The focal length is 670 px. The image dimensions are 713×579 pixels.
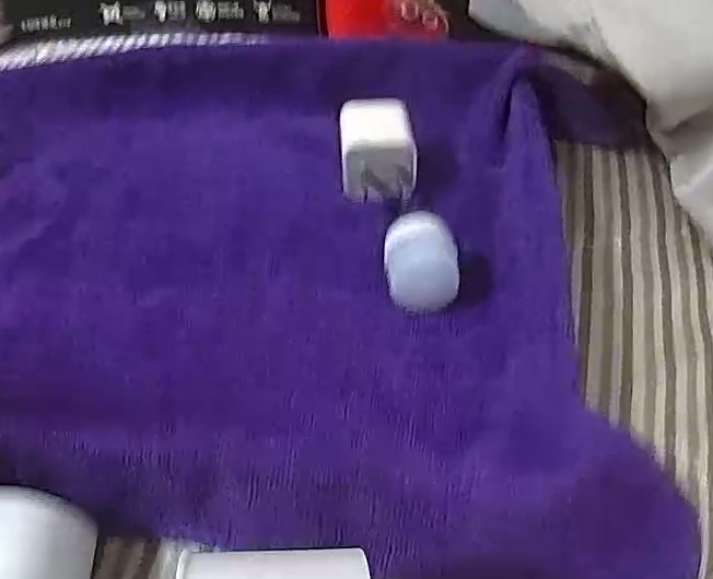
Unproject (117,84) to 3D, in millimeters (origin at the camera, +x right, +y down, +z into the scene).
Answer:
(-110, -103, 299)

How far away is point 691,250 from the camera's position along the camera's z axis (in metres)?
0.25

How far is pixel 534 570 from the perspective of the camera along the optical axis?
147mm

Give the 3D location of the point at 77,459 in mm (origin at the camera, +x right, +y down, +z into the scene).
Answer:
(-69, 40, 152)

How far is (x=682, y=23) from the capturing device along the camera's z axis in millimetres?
198

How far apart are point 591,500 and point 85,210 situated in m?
0.22

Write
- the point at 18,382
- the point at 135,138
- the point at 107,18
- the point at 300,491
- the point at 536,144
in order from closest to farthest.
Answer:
the point at 300,491
the point at 18,382
the point at 536,144
the point at 135,138
the point at 107,18

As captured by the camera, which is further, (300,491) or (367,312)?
(367,312)

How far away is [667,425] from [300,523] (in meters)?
0.12

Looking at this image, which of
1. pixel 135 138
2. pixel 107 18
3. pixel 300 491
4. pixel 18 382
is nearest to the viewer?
pixel 300 491

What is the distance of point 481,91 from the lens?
0.911ft

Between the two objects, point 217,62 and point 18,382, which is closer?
point 18,382

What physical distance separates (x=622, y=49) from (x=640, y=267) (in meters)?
0.08

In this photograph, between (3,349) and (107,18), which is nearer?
(3,349)

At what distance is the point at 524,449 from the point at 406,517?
0.03m

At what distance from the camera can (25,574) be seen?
13.4 cm

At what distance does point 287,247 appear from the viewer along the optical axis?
24.3cm

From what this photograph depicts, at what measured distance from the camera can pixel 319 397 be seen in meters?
0.20

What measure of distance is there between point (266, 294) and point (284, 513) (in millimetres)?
94

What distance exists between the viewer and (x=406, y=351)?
0.21 m

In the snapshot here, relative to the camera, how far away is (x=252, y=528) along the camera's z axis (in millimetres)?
156

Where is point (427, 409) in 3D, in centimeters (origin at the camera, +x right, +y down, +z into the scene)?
(2.1, 3.5, 19.6)

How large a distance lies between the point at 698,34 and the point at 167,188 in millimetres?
211
